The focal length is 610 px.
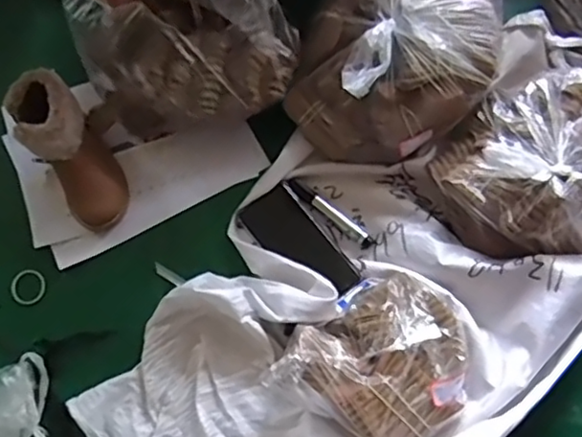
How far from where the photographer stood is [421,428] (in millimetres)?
662

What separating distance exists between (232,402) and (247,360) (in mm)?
52

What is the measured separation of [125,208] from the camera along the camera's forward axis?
2.686ft

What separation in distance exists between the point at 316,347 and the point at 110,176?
35.1 cm

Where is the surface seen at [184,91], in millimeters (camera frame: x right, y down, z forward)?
(-130, -155, 758)

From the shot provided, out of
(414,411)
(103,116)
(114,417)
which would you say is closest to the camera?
(414,411)

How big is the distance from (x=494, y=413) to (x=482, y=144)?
312 mm

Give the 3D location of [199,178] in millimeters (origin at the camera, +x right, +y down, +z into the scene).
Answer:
(-122, -53, 831)

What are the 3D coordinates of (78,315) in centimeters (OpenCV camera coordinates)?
(-26.7, 12.2, 77.9)

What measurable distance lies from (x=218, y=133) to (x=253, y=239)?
6.45 inches

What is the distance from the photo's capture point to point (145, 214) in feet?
2.674

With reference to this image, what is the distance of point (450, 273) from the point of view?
72.6 cm

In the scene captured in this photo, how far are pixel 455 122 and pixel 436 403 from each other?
342 millimetres

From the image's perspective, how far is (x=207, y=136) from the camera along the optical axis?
84.7cm

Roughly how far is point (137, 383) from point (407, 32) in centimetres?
52.2

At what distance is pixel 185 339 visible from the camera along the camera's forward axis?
29.47 inches

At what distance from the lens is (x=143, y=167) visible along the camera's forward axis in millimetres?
841

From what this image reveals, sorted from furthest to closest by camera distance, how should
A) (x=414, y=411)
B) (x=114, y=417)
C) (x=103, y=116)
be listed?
(x=103, y=116), (x=114, y=417), (x=414, y=411)

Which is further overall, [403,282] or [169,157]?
[169,157]

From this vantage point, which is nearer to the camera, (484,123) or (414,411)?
(414,411)

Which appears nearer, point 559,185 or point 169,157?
point 559,185

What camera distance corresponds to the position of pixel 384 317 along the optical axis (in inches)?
27.14

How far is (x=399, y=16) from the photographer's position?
2.366 feet
